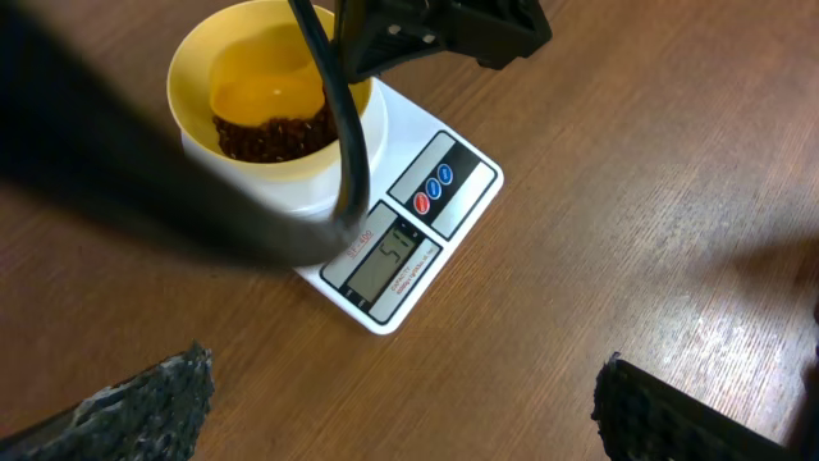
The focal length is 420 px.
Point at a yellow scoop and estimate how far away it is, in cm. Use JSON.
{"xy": [265, 81], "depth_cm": 28.4}
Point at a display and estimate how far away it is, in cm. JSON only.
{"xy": [390, 254], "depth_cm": 28.4}
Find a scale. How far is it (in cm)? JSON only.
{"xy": [437, 181], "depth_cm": 30.2}
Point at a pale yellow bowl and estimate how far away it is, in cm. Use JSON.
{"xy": [246, 19], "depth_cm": 26.7}
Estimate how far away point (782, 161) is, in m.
0.351
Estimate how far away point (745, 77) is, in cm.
37.9
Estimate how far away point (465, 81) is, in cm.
35.7
